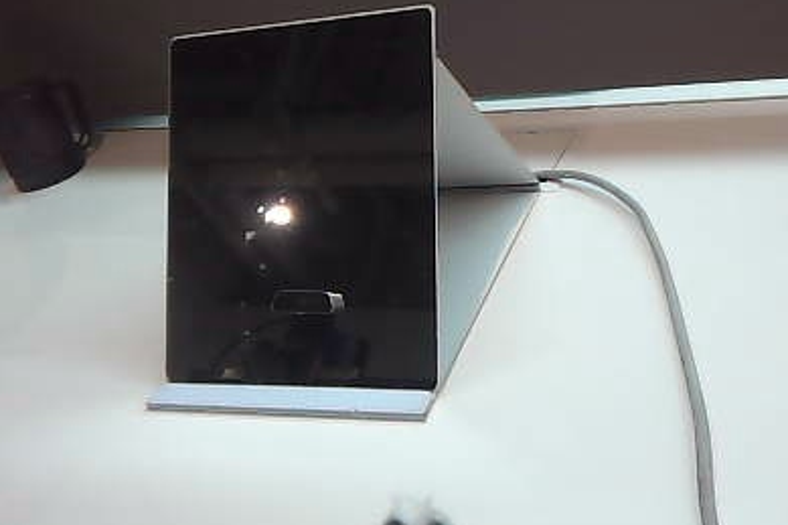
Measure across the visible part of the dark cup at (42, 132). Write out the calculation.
Physical size ≈ 10.5 cm
Opposite edges: (18, 84), (64, 177)
Size in pixels = √((64 - 18)² + (177 - 84)²) = 104 px
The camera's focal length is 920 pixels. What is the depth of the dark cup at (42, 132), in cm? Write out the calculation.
Depth = focal length × physical size / size in pixels = 920 × 10.5 / 104 = 92.9 cm
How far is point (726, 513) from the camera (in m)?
0.421
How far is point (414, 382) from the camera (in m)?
0.541
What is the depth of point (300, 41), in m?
0.583
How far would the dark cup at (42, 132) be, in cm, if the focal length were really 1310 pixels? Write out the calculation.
Depth = focal length × physical size / size in pixels = 1310 × 10.5 / 104 = 132.3 cm
